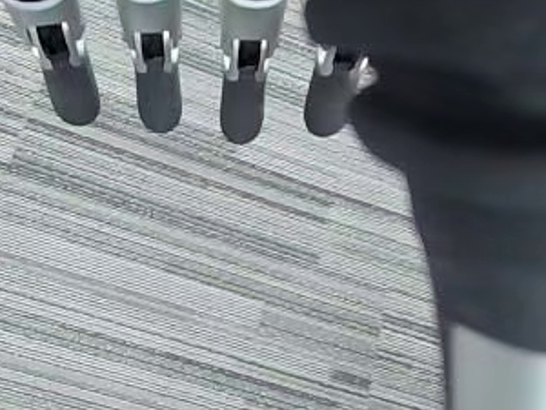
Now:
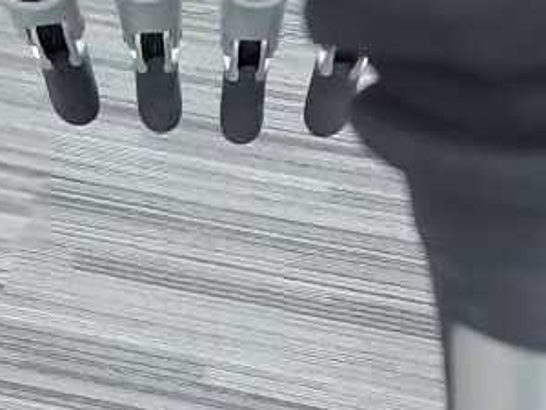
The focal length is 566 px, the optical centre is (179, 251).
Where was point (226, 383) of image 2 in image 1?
[257, 159]
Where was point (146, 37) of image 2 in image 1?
on the gripper
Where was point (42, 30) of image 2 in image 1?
on the gripper
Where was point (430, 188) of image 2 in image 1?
on the gripper
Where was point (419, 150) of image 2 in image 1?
on the gripper
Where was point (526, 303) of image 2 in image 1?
on the gripper
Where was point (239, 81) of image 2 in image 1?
on the gripper
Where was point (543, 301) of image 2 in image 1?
on the gripper
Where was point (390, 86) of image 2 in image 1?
on the gripper
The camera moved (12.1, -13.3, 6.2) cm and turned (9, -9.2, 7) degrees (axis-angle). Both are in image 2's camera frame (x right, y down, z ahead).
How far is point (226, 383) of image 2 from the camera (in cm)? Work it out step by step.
In image 1: (257, 159)
Lens distortion: small
Corrected for the turn = (257, 159) rotated by (-9, 9.2, -7) degrees = (344, 232)
Shift in y = 232 - 383 = -151 px
Pixels from centre = 232 - 251 = -19 px
Depth = (focal length * move down - pixels from centre * move ahead) / shift = (566 * (-13.3) - (-19) * 6.2) / (-151) = (-7527.8 - (-117.8)) / (-151) = -7410 / (-151) = 49.1 cm
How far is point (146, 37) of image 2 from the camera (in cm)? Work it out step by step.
In image 1: it moves with the camera, so can't triangulate
Estimated depth ~ 15.4 cm
